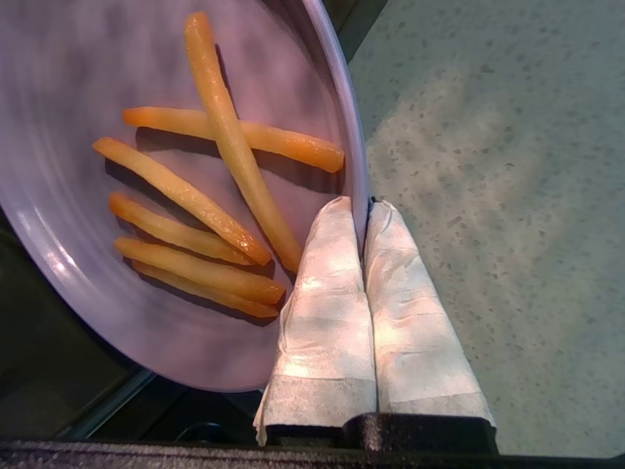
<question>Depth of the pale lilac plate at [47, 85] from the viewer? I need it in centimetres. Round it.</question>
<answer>Somewhere near 18 centimetres.</answer>
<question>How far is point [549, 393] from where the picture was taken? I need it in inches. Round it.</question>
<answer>9 inches.</answer>
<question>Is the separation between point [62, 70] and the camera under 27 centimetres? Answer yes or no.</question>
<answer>yes</answer>
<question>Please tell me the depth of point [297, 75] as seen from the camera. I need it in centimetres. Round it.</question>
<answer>Roughly 13 centimetres from the viewpoint.</answer>
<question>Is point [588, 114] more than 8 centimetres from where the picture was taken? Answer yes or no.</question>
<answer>yes</answer>
